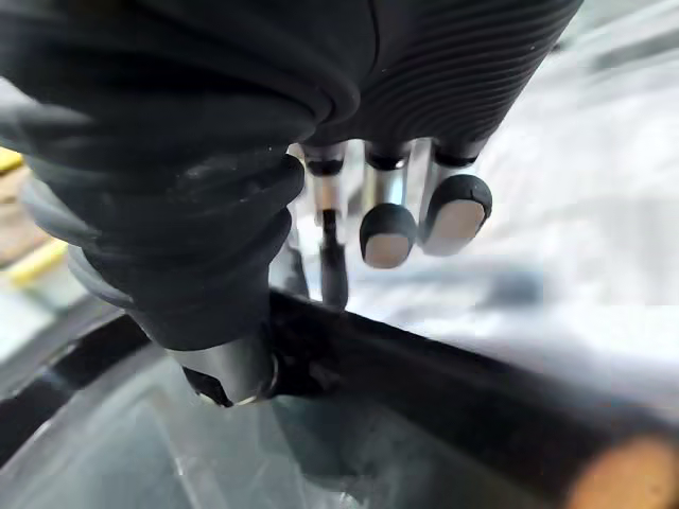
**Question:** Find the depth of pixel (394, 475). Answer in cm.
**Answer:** It's roughly 7.5 centimeters from the lens.

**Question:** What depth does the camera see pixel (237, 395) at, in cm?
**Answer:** Its depth is about 8.3 centimeters.

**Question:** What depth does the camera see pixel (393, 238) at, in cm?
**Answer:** 12.3 centimeters.

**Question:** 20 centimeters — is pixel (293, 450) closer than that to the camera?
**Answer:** Yes

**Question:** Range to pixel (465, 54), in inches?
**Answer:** I'd say 2.2 inches.

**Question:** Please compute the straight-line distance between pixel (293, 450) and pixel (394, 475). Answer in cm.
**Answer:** It comes to 3.7 centimeters.

